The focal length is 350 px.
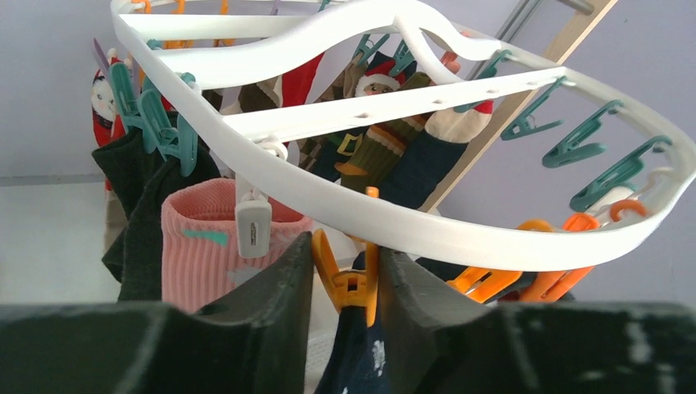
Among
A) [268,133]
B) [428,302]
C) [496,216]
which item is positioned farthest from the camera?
[496,216]

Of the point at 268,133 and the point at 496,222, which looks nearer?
the point at 268,133

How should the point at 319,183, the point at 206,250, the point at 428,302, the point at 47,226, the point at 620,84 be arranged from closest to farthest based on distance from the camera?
1. the point at 428,302
2. the point at 319,183
3. the point at 206,250
4. the point at 47,226
5. the point at 620,84

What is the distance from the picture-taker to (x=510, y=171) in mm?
830

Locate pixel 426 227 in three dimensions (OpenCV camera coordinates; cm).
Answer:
(2.6, 1.0, 11.7)

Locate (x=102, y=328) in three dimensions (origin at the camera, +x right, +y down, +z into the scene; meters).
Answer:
(-0.023, 0.012, 0.032)

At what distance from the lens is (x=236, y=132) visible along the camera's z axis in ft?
0.460

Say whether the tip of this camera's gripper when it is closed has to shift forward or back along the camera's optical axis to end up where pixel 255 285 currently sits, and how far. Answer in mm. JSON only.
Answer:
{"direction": "back", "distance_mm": 60}

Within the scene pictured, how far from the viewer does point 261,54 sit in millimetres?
199

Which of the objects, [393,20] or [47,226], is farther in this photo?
[47,226]

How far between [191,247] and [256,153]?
78mm

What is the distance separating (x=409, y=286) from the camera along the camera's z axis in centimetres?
8.8

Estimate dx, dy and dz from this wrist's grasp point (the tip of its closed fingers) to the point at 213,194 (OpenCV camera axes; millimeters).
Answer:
(-74, -20, 47)

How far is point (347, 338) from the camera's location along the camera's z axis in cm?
12.8

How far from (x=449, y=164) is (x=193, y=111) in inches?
13.92

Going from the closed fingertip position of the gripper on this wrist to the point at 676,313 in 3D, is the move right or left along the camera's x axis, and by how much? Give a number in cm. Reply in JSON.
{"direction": "right", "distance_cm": 3.3}

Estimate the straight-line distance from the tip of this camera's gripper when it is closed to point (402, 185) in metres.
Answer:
0.344

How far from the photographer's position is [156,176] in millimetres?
221

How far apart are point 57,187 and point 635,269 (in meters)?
1.040

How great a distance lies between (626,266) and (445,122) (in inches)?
20.85

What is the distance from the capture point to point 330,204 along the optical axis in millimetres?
124

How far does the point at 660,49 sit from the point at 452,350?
0.791 metres

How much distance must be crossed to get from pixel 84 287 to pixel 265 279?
564mm

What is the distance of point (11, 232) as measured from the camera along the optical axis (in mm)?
519

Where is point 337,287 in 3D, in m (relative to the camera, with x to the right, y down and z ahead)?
(-0.004, 0.033, 0.131)

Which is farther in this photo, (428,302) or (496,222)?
(496,222)

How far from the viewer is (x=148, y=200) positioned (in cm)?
21.9
